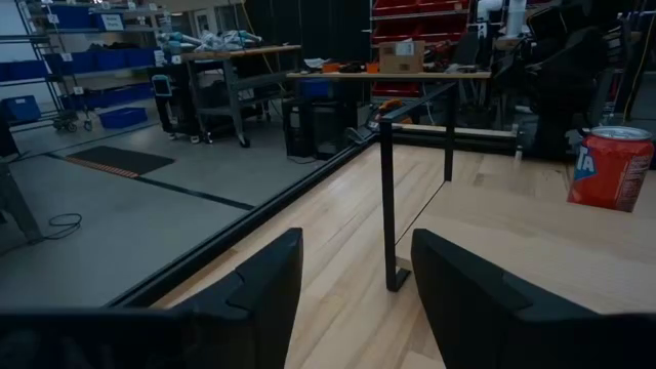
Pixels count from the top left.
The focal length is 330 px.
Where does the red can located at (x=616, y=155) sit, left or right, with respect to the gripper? Right, that's it.
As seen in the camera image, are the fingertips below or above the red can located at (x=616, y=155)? The fingertips appear below the red can located at (x=616, y=155) in the camera image.
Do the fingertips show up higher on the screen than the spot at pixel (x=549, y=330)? Yes.
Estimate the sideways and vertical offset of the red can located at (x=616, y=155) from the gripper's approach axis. It's 30.2cm to the right and 3.4cm down.
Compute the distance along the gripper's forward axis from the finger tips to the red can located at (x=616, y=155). Around 25.5cm to go.
